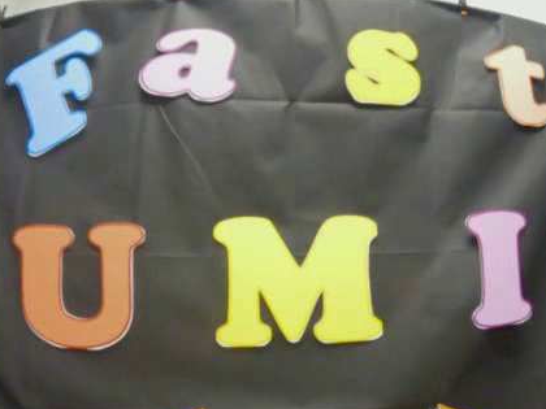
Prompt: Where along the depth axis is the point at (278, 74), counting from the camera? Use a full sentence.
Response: The point at (278, 74) sits 97.7 centimetres from the camera.

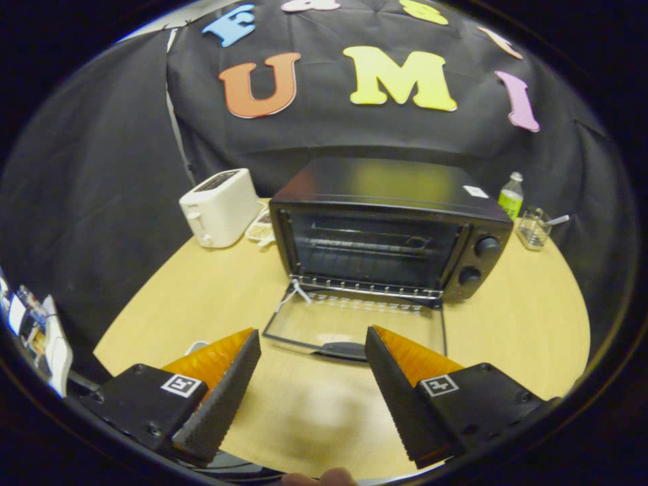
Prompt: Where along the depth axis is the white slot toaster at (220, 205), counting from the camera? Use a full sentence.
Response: The white slot toaster at (220, 205) sits 44.6 centimetres from the camera.

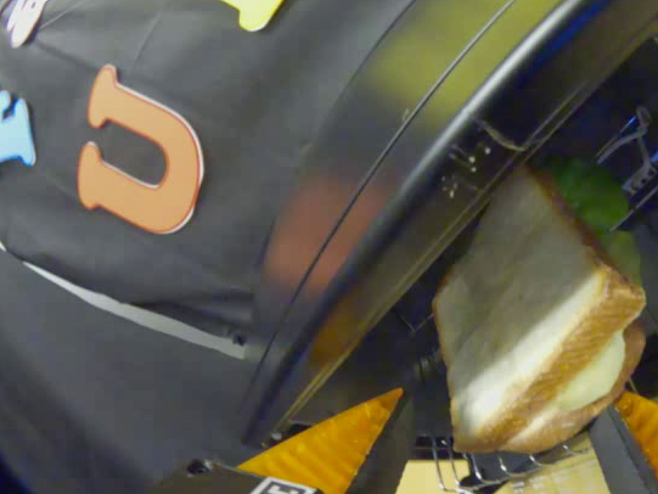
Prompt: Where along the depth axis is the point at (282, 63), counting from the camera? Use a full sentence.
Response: The point at (282, 63) sits 50.9 centimetres from the camera.

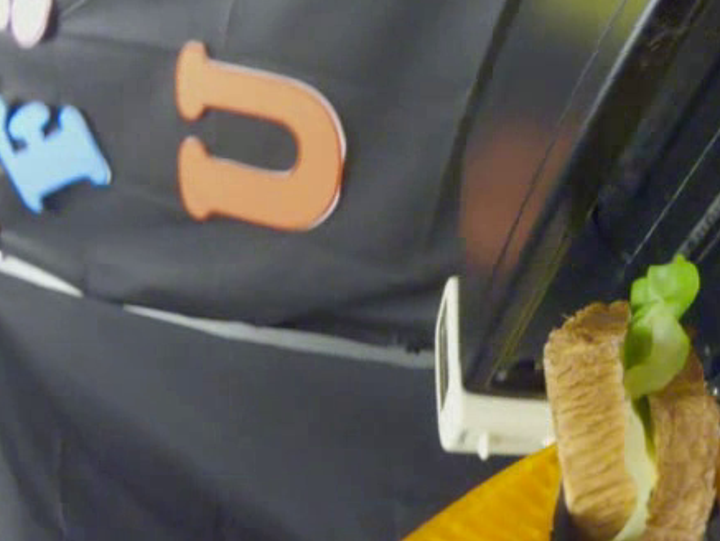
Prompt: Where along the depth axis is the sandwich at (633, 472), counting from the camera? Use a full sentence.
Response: The sandwich at (633, 472) sits 9.1 centimetres from the camera.

